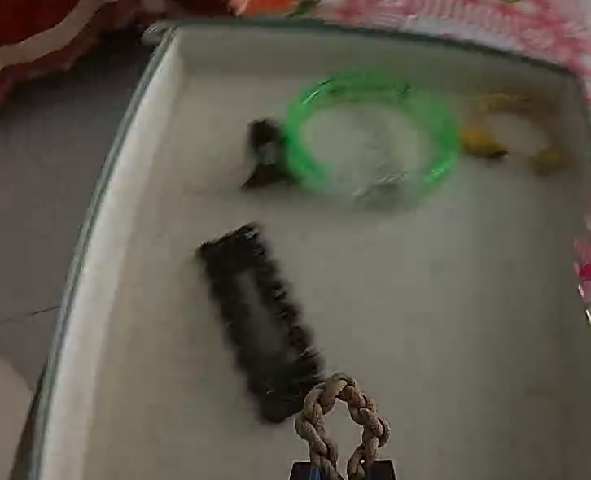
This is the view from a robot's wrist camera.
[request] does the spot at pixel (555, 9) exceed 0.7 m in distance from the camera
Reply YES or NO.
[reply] NO
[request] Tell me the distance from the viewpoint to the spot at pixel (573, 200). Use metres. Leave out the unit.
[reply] 0.216
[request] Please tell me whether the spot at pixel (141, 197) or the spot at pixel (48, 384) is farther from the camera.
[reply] spot at pixel (141, 197)
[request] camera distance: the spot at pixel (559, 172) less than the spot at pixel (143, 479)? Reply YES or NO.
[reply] NO
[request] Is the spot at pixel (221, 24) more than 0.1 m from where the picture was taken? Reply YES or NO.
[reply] YES
